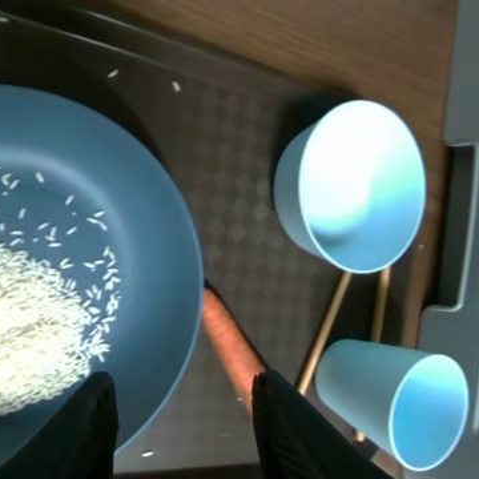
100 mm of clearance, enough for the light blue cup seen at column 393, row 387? yep
